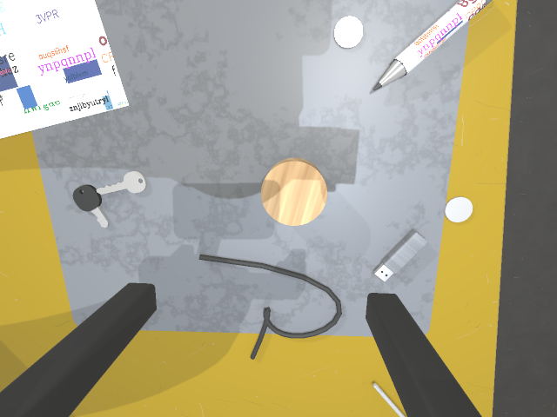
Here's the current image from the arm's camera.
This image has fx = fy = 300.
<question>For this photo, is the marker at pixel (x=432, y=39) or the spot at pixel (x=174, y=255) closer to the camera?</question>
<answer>The marker at pixel (x=432, y=39)</answer>
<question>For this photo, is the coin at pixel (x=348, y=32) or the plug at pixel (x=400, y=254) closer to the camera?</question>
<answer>The coin</answer>
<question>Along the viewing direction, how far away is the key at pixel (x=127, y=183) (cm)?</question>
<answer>Approximately 26 cm</answer>
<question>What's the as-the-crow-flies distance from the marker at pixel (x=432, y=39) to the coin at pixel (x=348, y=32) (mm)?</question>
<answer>Approximately 58 mm</answer>
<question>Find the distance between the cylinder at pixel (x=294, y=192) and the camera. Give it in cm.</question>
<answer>Approximately 23 cm</answer>
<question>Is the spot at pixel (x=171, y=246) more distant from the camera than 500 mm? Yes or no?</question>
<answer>No</answer>
